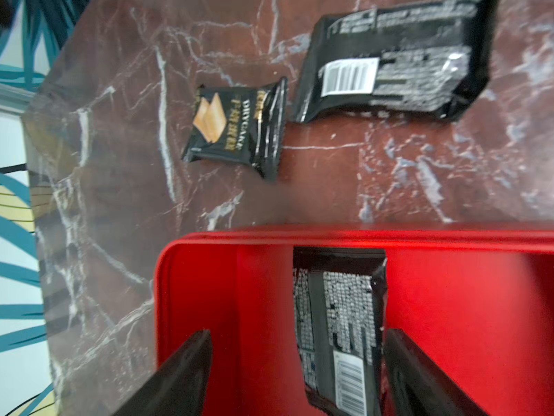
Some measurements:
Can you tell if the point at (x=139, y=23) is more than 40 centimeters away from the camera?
No.

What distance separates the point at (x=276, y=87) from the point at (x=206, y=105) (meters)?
0.055 meters.

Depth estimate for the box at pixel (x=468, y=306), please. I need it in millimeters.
93 millimeters.

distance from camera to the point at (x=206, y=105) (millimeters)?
163 millimeters.

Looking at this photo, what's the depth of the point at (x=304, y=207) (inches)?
5.5 inches.

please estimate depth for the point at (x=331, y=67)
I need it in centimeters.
11.3 centimeters.

